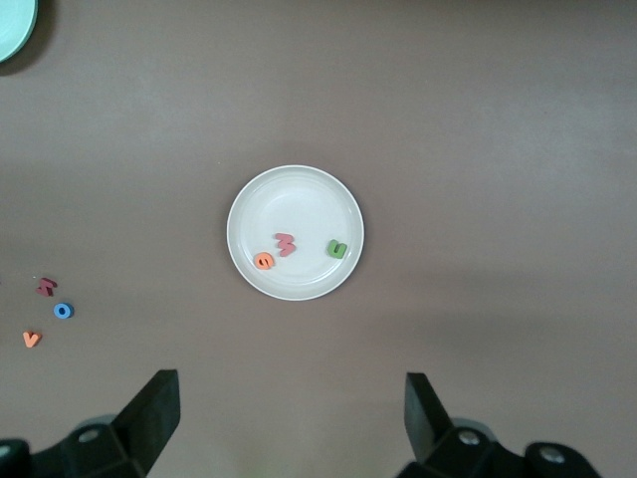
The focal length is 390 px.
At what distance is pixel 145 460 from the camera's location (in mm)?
121

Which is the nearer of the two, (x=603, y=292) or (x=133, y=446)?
(x=133, y=446)

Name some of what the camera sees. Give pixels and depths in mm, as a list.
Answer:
- beige plate (289, 199): 568 mm

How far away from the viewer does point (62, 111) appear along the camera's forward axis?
552 millimetres

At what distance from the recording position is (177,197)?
0.574m

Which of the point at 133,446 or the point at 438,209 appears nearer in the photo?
the point at 133,446

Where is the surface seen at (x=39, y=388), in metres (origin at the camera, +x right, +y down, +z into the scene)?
(-0.462, 0.243, 0.626)

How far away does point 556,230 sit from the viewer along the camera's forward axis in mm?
584

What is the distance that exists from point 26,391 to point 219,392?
31.8 cm

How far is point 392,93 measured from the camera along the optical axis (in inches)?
21.66

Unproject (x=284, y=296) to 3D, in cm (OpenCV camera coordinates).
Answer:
(-5.6, 8.4, 58.2)

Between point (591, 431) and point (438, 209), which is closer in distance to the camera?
point (438, 209)

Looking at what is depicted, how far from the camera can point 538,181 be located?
0.572m

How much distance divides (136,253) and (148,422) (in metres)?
0.520

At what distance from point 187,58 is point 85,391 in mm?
551

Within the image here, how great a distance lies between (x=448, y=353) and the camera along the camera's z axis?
2.017 ft

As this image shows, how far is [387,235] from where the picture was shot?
584mm

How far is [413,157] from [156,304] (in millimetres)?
453
